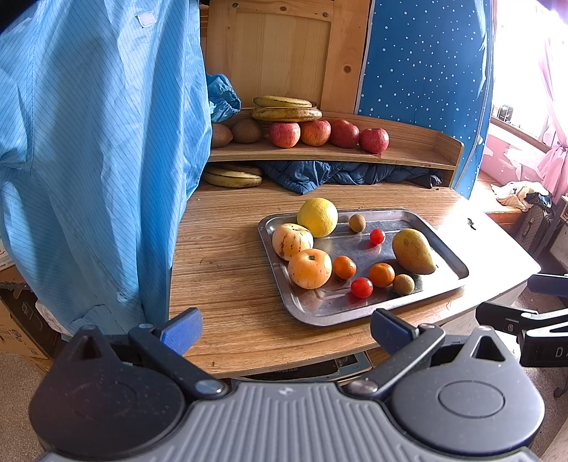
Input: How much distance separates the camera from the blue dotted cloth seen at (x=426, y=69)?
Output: 489 mm
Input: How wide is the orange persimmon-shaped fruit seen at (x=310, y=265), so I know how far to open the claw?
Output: 47 mm
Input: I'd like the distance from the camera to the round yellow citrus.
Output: 343 mm
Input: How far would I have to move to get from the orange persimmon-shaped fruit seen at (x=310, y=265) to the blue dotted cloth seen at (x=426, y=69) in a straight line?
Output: 615 mm
